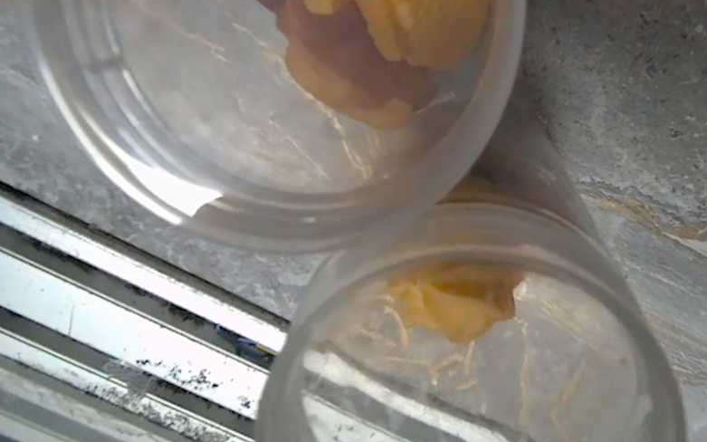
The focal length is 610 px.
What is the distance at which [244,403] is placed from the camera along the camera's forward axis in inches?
9.82

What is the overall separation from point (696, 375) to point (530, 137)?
0.361 ft

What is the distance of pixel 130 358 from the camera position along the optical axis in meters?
0.251

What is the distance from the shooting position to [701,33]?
17.7cm

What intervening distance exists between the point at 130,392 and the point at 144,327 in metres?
0.027

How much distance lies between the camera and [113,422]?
0.843ft

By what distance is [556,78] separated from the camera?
0.191 metres

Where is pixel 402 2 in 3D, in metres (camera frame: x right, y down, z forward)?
(0.011, -0.045, 0.132)

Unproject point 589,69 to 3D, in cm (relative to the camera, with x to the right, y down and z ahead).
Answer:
(7.8, -4.7, 18.8)

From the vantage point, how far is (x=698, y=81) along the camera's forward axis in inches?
7.16

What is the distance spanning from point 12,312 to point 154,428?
0.064m

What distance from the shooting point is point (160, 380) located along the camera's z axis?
0.842 feet

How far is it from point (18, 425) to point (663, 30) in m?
0.271

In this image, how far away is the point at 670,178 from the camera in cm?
19.4

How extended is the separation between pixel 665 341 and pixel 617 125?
81 millimetres

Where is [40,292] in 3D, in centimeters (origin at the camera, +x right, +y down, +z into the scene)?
(-10.9, 2.3, 24.8)

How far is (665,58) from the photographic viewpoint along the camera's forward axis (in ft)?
0.596
